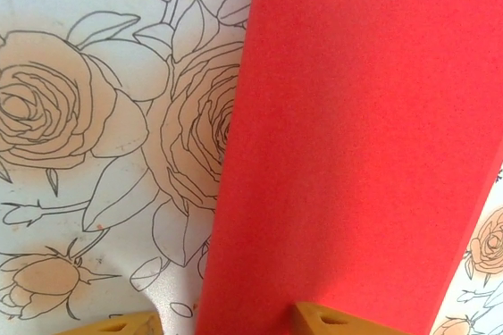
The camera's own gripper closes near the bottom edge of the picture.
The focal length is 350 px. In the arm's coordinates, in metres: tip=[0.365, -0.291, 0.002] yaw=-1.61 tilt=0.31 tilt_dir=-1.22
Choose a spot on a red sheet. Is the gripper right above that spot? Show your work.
Red sheet: at (363, 159)
Where the gripper would land: (220, 321)
Offset right in the picture ~ 0.036 m
Offset up in the picture ~ 0.042 m
Picture right, in the arm's axes = (cos(yaw), sin(yaw)) = (cos(-1.61), sin(-1.61)) = (-0.039, -0.999)
Picture up, in the arm's axes = (-sin(yaw), cos(yaw)) = (0.999, -0.039)
Move = offset right * picture right + offset up * picture up = 0.036 * (-0.039, -0.999) + 0.042 * (0.999, -0.039) = (0.041, -0.038) m
Target = tip + move = (0.365, -0.291) + (0.041, -0.038) = (0.406, -0.329) m
Length of the move = sqrt(0.041**2 + (-0.038)**2) = 0.056 m
Lined up (within 0.02 m)? 0.056 >= 0.02, so no
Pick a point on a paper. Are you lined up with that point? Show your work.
Paper: at (83, 91)
Where the gripper would land: (220, 321)
Offset right in the picture ~ -0.026 m
Offset up in the picture ~ 0.060 m
Picture right, in the arm's axes = (cos(yaw), sin(yaw)) = (cos(-1.61), sin(-1.61)) = (-0.039, -0.999)
Picture up, in the arm's axes = (-sin(yaw), cos(yaw)) = (0.999, -0.039)
Move = offset right * picture right + offset up * picture up = -0.026 * (-0.039, -0.999) + 0.060 * (0.999, -0.039) = (0.061, 0.024) m
Target = tip + move = (0.365, -0.291) + (0.061, 0.024) = (0.426, -0.267) m
Length of the move = sqrt(0.061**2 + 0.024**2) = 0.066 m
Lined up (within 0.02 m)? 0.066 >= 0.02, so no
